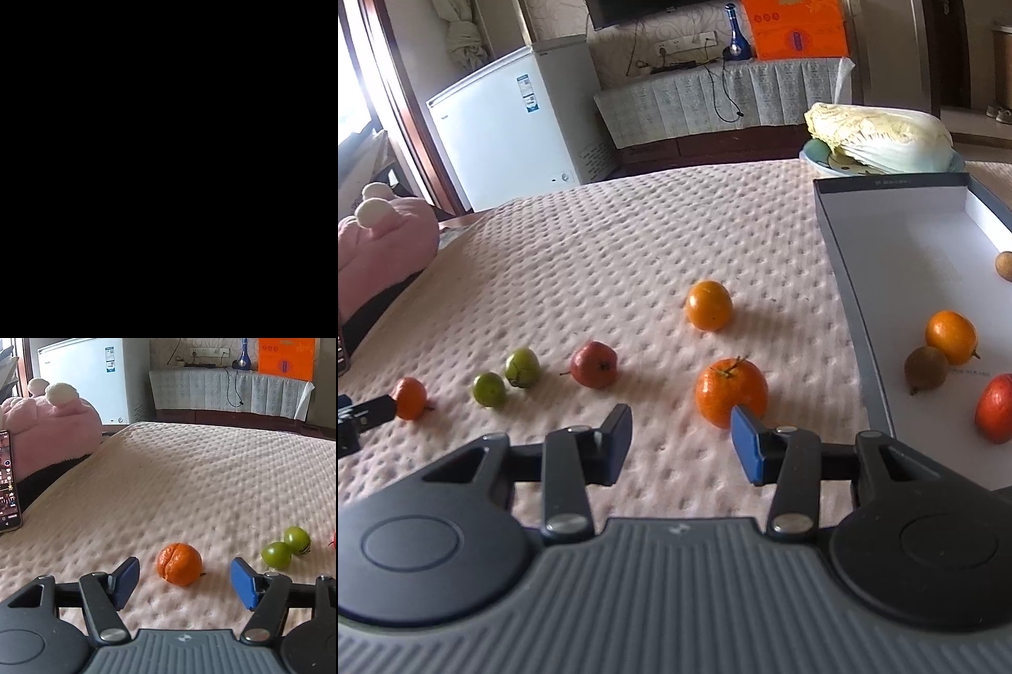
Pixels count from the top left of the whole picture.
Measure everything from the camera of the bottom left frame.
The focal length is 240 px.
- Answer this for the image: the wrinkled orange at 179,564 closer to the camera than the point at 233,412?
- Yes
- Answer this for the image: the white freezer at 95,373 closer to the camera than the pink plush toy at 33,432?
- No
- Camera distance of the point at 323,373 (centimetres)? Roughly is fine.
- 154 cm
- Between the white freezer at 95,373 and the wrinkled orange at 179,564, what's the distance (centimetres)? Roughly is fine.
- 182 cm
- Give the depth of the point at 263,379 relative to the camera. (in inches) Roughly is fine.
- 58 in
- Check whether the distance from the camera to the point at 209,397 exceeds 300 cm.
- No
